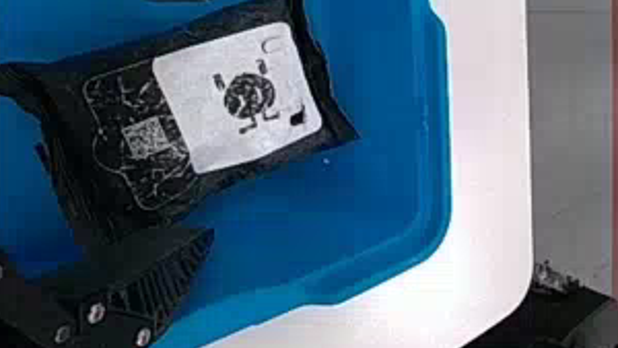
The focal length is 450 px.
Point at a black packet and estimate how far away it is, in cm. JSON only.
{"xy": [176, 112], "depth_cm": 18.4}
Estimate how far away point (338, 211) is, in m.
0.246
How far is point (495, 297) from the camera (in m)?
0.393
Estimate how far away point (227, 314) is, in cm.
17.7
